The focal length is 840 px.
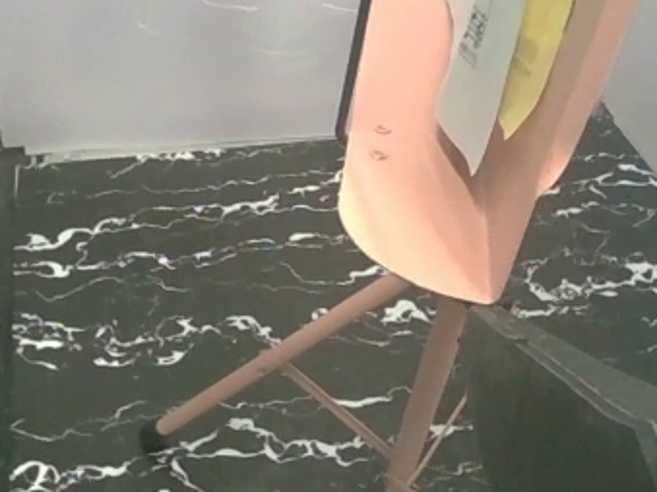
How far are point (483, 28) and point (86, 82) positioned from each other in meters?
0.781

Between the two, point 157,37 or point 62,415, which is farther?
point 157,37

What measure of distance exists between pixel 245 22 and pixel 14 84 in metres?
0.262

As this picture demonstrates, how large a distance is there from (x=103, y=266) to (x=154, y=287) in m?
0.056

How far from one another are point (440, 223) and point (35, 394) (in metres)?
0.562

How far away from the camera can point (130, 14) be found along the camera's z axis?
859 mm

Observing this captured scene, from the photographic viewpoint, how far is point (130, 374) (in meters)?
0.712

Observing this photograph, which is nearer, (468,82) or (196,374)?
(468,82)

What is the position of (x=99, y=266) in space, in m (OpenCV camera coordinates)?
(-0.220, 0.020, 0.792)

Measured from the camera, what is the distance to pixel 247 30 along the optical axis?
904 mm

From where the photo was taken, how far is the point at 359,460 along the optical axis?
2.241 feet

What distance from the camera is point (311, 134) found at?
0.970 metres

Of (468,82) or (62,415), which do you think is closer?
(468,82)

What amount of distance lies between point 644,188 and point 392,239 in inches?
32.60

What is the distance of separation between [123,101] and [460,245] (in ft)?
2.605

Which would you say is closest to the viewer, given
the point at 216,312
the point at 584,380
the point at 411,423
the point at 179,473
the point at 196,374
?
the point at 584,380

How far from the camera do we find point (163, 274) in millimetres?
796

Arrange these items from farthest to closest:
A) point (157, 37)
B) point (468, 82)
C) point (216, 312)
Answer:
point (157, 37)
point (216, 312)
point (468, 82)

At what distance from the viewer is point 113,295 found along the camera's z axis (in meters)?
0.768

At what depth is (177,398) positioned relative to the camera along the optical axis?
2.300ft

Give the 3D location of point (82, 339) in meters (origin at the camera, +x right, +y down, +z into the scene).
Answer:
(-0.218, 0.083, 0.729)

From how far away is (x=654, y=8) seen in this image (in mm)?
974

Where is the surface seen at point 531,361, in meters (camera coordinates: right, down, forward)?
(0.027, 0.016, 0.119)
